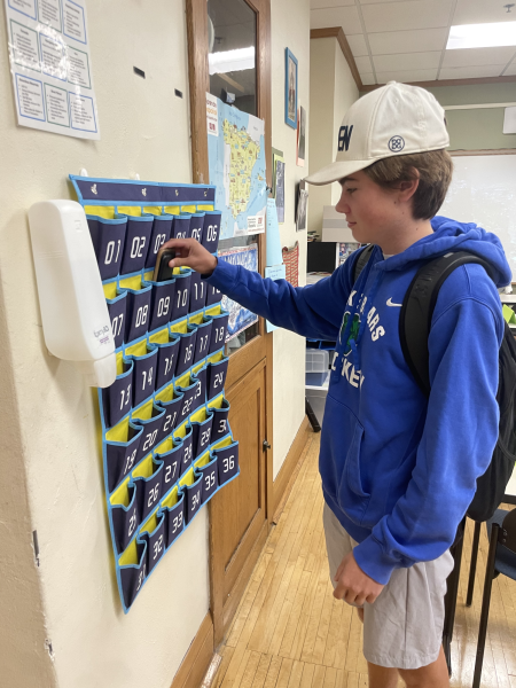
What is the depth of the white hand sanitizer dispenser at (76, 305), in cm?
70.5
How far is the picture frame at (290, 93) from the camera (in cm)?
226.0
